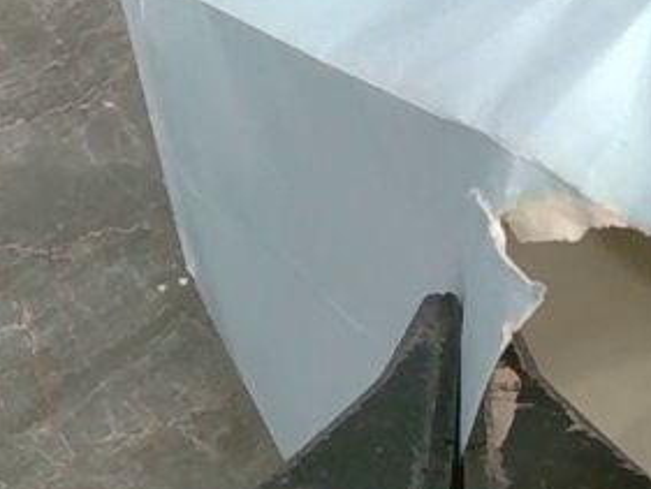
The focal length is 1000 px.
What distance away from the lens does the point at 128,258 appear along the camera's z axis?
35.9cm

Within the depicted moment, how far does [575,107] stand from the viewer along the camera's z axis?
11.4 cm

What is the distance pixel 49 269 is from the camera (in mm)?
354

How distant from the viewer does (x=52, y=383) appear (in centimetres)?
34.2

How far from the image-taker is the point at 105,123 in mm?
374

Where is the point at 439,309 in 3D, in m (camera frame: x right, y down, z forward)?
(0.016, 0.009, 0.135)

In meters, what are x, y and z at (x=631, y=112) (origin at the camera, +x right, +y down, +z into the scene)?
(0.035, -0.015, 0.110)

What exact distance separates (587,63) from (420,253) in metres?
0.040

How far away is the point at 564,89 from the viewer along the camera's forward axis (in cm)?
11.7

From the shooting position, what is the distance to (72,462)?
33.5 cm

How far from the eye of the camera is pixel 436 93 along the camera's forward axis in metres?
0.133

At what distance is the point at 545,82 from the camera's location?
12.0cm

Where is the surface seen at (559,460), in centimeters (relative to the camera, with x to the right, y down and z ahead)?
(2.0, 1.8, 8.5)
